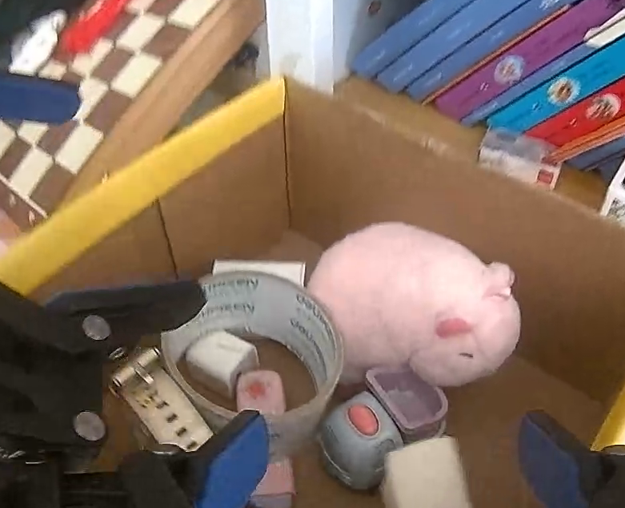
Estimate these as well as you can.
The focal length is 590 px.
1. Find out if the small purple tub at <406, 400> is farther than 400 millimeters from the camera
no
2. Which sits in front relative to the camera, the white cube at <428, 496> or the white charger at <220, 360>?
white cube
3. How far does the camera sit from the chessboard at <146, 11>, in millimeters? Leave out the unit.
406
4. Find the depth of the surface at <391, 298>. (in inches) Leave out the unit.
10.3
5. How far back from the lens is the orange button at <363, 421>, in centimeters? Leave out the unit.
25.6
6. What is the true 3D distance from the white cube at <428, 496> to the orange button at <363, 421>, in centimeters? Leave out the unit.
5.0
